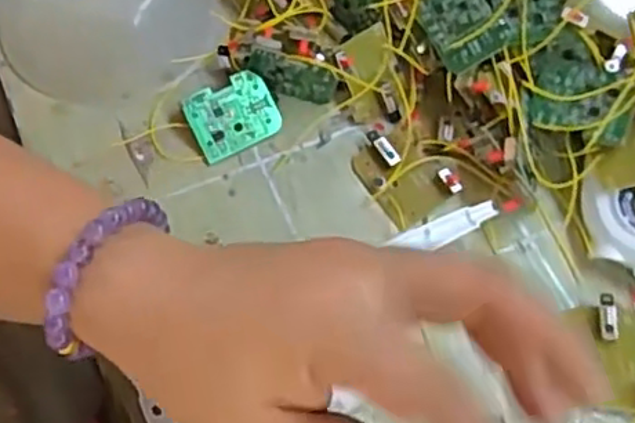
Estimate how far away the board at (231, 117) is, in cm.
38.0
